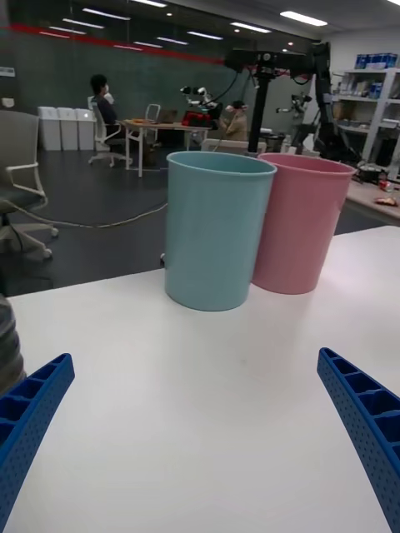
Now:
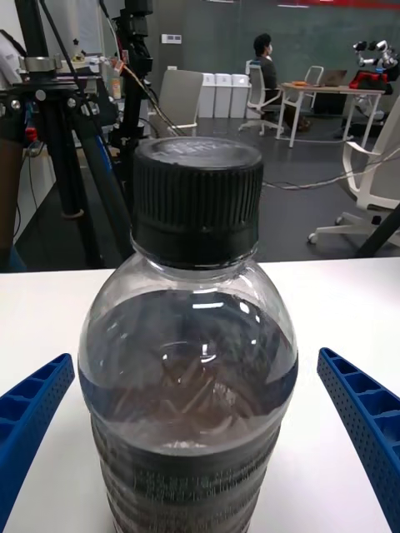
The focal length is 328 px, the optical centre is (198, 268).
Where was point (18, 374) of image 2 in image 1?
out of view
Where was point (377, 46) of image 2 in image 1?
[199, 91]
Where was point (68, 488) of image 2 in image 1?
out of view
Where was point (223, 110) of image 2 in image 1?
[72, 143]
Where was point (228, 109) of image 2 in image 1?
[77, 142]
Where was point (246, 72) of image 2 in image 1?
[89, 107]
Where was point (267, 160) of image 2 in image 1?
[121, 190]
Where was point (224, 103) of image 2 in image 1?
[71, 136]
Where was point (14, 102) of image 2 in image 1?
out of view
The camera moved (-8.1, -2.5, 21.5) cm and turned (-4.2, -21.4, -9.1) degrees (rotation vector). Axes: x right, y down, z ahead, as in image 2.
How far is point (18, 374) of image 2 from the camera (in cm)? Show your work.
Match in image 1: out of view, so can't triangulate
Depth by eye ≈ 23.8 cm
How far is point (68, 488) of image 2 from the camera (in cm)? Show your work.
Match in image 1: out of view, so can't triangulate
Depth by eye ≈ 17.5 cm
